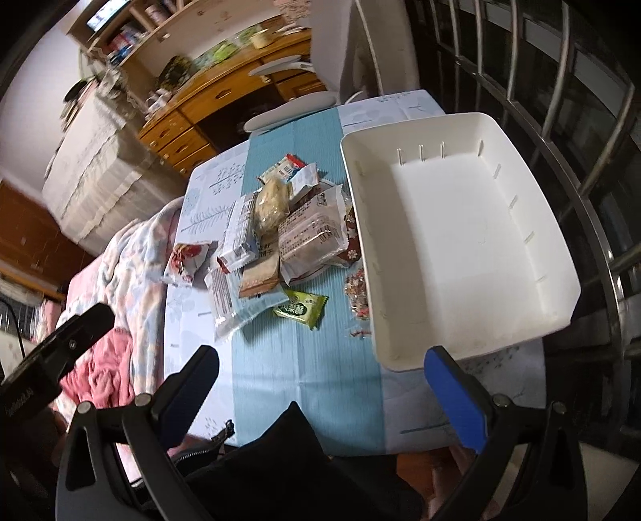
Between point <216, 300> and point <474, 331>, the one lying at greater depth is point <216, 300>.
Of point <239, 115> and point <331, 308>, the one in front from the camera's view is point <331, 308>.
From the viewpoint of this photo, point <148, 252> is 677 millimeters away.
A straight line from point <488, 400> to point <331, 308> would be 279 millimeters long.
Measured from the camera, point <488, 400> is 64 millimeters away.
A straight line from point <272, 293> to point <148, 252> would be 630 millimeters long.
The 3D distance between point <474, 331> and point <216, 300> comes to 370 millimeters.
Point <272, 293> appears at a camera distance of 334 millimeters.
